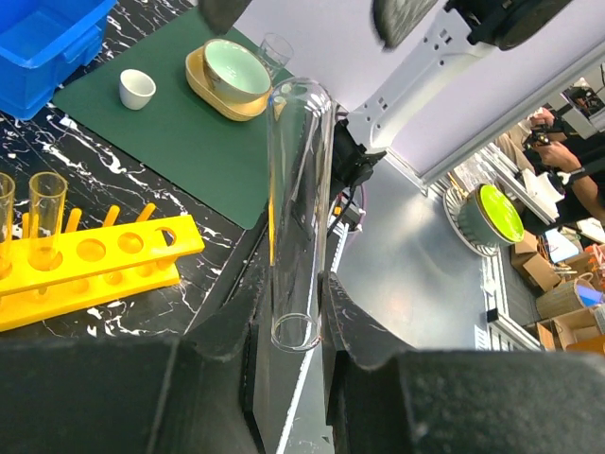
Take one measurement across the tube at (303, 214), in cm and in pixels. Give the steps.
Physical size: about 1.9 cm
Edges: (269, 214), (328, 214)
Size in pixels = 328 - 269 = 59 px
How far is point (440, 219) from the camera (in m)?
0.874
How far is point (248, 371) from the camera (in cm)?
6.3
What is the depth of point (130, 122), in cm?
49.8
